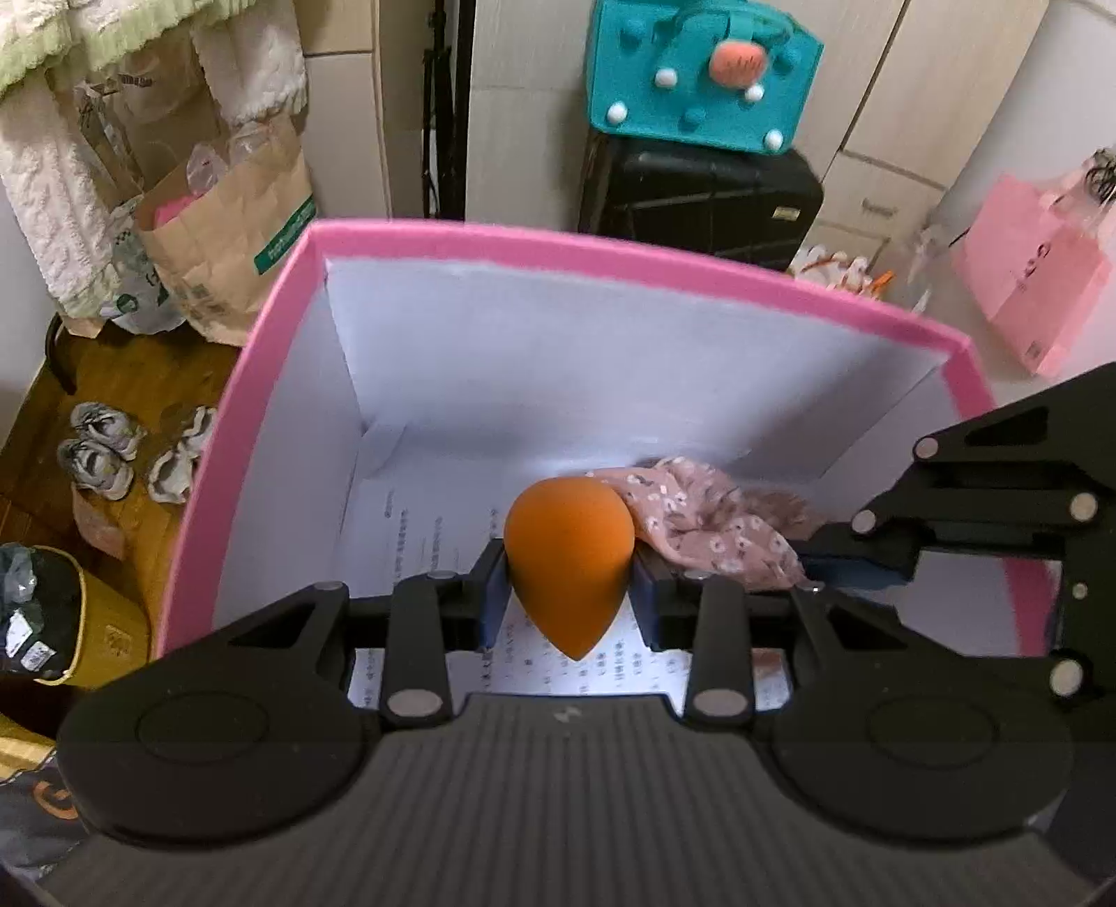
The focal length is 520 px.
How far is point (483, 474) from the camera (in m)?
0.200
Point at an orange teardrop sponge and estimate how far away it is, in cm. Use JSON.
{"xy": [567, 530], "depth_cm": 14.0}
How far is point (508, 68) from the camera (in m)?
0.661
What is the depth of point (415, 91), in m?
0.866
